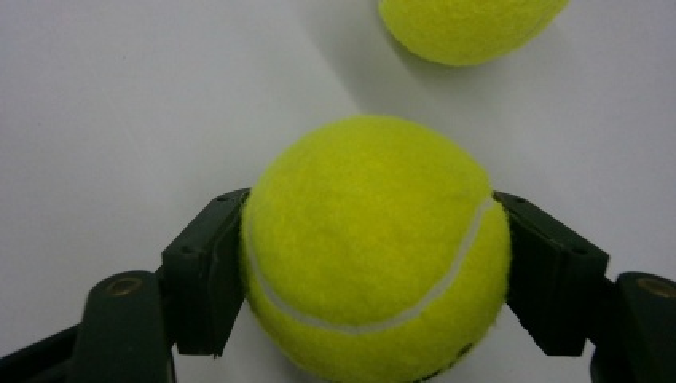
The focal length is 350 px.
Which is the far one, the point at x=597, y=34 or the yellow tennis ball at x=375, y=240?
The point at x=597, y=34
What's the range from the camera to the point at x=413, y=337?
6.4 centimeters
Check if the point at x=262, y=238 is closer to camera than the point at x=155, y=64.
Yes
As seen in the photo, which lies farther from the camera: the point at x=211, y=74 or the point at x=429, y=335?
The point at x=211, y=74
